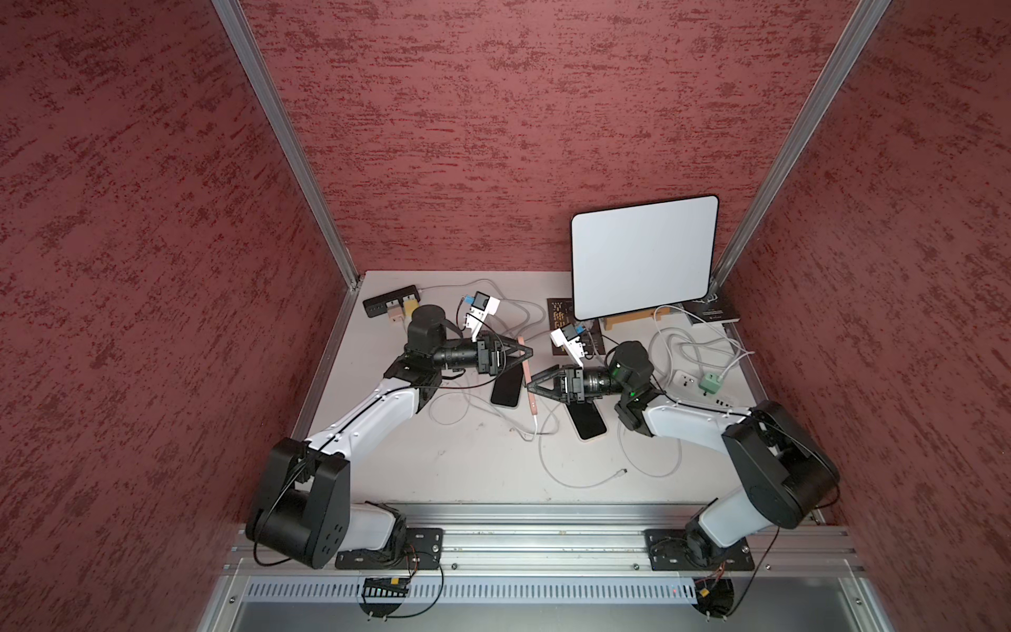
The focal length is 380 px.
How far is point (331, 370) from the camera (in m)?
1.023
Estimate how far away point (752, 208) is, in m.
1.044
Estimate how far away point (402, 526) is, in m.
0.673
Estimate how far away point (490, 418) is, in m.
0.925
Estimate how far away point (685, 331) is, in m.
1.112
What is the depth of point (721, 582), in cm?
73.0
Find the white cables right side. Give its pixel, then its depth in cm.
(678, 332), 111.2 cm
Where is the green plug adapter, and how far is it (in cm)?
(710, 383), 92.2 cm
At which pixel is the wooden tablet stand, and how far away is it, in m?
(608, 323), 1.074 m
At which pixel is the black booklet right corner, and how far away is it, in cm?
(714, 309), 114.2 cm
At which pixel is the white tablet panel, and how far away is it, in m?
(645, 256), 1.059 m
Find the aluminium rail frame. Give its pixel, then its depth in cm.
(805, 577), 77.5 cm
